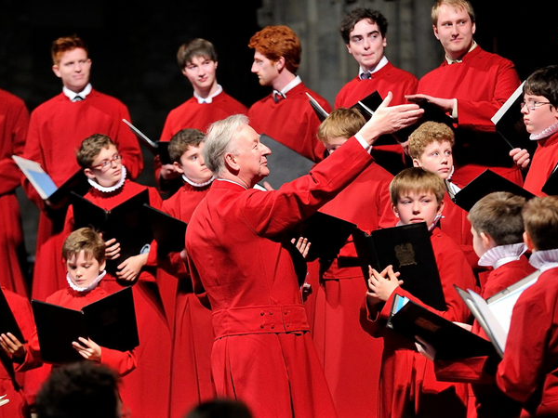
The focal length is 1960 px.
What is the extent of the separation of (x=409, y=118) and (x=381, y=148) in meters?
3.58

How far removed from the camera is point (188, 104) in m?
12.8

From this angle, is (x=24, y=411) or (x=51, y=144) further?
(x=51, y=144)

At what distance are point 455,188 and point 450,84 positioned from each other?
4.22 ft

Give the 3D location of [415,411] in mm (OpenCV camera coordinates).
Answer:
(568, 847, 8176)

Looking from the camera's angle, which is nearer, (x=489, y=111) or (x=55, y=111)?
(x=489, y=111)

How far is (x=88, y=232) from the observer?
996 cm

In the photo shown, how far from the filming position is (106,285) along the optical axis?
10.5 m

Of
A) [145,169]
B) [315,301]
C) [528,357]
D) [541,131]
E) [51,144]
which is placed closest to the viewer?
[528,357]

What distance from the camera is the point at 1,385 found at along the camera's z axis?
9976 millimetres

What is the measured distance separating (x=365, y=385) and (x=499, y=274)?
2.58 metres

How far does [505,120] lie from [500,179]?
1000 mm

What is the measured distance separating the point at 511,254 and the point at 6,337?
3.40 metres

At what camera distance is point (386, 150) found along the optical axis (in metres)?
10.5

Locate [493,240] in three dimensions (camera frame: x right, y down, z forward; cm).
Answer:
(77, 11, 708)

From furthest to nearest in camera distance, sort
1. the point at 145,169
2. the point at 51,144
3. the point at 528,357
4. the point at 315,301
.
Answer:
the point at 145,169, the point at 51,144, the point at 315,301, the point at 528,357

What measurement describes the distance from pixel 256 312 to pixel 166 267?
122 inches

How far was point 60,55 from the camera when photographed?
12.7m

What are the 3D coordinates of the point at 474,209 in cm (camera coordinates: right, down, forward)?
(72, 0, 717)

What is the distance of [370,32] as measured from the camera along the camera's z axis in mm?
11089

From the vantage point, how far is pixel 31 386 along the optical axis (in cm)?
1023

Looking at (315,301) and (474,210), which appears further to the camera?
(315,301)

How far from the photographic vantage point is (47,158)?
12.6 metres
